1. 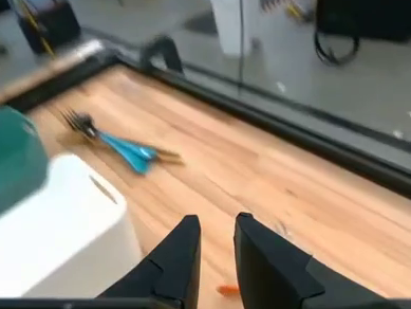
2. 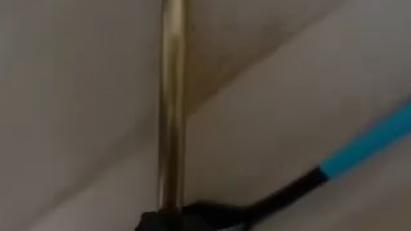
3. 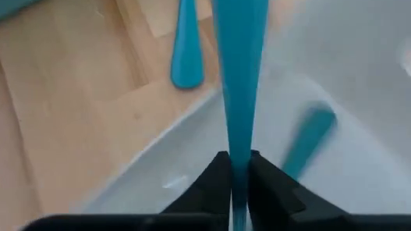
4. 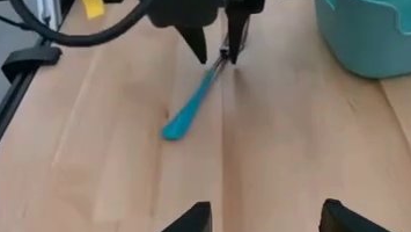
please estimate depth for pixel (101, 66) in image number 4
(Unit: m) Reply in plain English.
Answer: Pixel (101, 66) in image number 4 sits about 0.40 meters away.
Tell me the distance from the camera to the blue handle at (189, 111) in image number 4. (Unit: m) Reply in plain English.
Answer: Close to 0.32 meters.
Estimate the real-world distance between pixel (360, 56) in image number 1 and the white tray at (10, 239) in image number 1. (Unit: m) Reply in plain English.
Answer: 2.30 meters or so.
